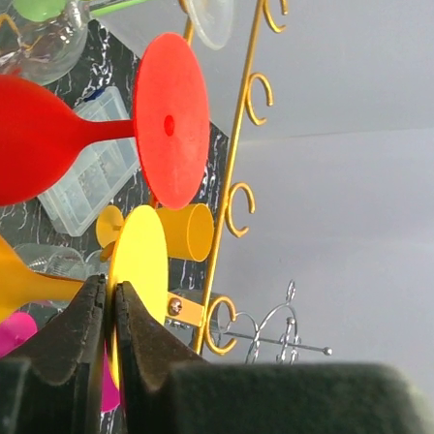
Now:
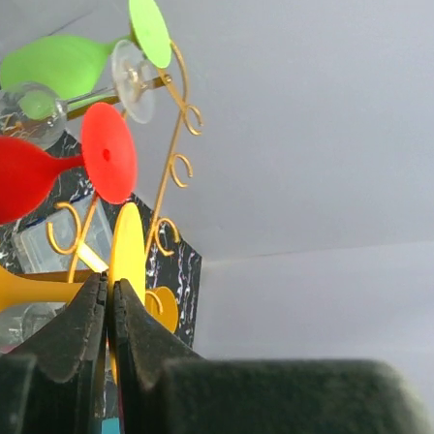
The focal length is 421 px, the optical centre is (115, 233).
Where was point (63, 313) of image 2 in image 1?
on the gripper
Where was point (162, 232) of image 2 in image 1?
hidden
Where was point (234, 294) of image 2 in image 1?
[264, 180]
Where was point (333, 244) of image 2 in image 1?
[387, 125]
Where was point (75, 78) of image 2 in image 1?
out of view
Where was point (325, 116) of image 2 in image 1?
out of view
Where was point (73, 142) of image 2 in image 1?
hidden
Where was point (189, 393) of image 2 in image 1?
on the gripper
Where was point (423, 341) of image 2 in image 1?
out of view
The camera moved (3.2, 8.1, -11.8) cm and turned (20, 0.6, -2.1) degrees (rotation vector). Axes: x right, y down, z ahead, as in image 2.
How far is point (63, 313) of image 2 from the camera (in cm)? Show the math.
In image 1: it moves with the camera, so can't triangulate
Depth ~ 10.5 cm
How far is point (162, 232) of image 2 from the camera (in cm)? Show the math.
In image 1: hidden, so can't triangulate
Depth ~ 103.9 cm
